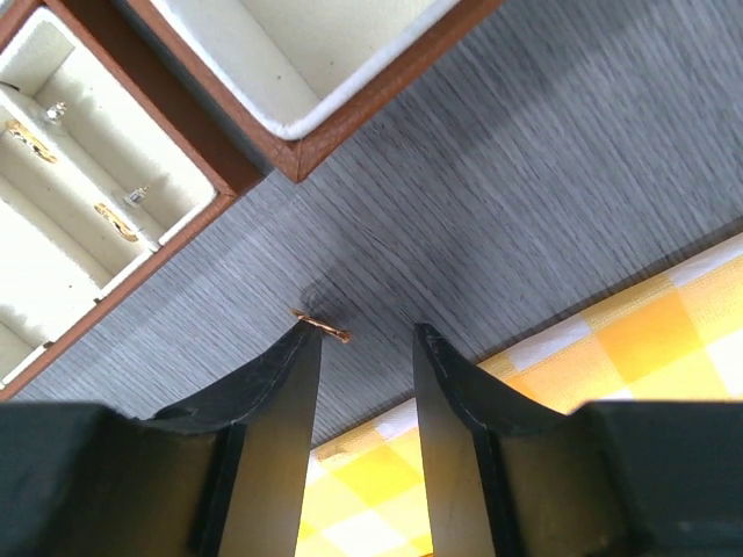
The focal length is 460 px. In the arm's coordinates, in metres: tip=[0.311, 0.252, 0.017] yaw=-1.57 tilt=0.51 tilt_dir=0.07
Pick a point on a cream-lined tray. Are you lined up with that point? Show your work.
Cream-lined tray: pixel (73, 238)
Going straight down, the gripper lands at: (365, 329)
Offset right in the image: about -0.086 m
Offset up in the image: about 0.032 m
Image right, in the arm's axes = (cos(yaw), sin(yaw)) = (cos(-1.57), sin(-1.57)) = (0.001, -1.000)
Image up, in the arm's axes = (-sin(yaw), cos(yaw)) = (1.000, 0.001)
Move = offset right * image right + offset up * image up = -0.086 * (0.001, -1.000) + 0.032 * (1.000, 0.001) = (0.032, 0.086) m
Target = tip + move = (0.311, 0.252) + (0.032, 0.086) = (0.343, 0.338) m
Distance to move = sqrt(0.032^2 + 0.086^2) = 0.092 m
Lined up (within 0.02 m)? 0.092 >= 0.02, so no
